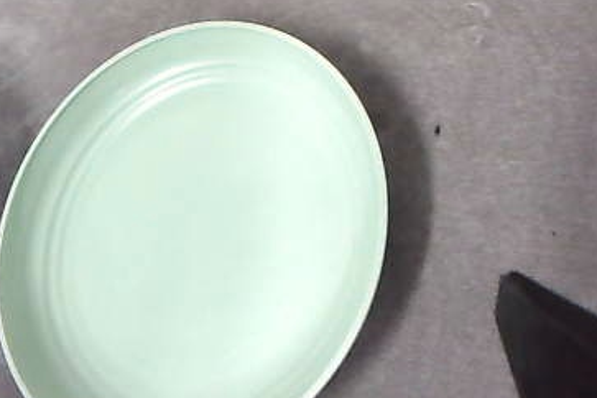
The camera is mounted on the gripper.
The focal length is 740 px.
For the fingers to line up with the green plate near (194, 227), the hand should shift 1.4 centimeters left.
Counting only the direction the gripper points, the green plate is ahead of the jaw tips by 20.4 centimeters.
